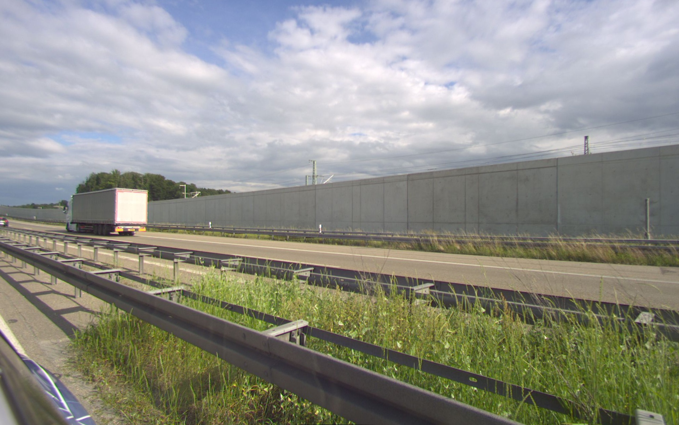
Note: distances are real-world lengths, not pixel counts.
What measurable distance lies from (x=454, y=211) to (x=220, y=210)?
30307 mm

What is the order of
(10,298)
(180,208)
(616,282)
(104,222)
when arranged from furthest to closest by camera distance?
(180,208) > (104,222) > (616,282) > (10,298)

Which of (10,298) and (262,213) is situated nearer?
(10,298)

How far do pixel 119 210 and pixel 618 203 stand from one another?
3429 centimetres

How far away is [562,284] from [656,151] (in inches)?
599

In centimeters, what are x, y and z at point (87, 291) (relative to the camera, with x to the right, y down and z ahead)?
(-505, 159, 722)

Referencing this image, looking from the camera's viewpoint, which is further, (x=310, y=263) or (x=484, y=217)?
(x=484, y=217)

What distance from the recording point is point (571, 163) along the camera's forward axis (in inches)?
803

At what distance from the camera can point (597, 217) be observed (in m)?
19.5

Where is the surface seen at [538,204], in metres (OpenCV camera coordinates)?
(12.41, -0.42, 21.46)

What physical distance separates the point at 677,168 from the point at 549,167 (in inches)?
217

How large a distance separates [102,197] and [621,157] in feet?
127

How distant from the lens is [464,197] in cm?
2442

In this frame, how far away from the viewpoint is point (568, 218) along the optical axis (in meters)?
20.4

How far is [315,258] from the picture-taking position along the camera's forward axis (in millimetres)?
14652

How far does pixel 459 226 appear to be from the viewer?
2460 centimetres

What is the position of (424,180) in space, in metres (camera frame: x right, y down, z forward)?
(6.77, -2.21, 26.35)

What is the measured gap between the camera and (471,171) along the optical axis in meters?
24.1

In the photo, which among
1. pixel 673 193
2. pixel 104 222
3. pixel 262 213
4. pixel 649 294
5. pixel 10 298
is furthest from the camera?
pixel 262 213

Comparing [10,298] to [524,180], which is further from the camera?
[524,180]

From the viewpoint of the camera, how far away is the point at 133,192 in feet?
94.1

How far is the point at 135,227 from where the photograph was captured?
103 ft

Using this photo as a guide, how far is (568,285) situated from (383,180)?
20.9 metres
